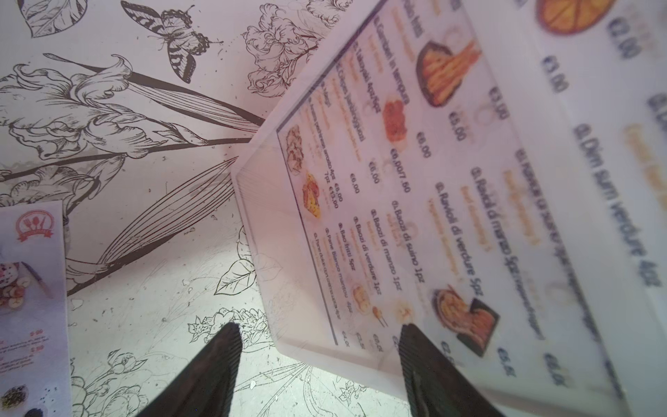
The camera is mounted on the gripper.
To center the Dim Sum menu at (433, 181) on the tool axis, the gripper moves 40 millimeters to the right and 57 millimeters up.
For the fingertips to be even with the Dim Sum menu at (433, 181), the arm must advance 17 millimeters.
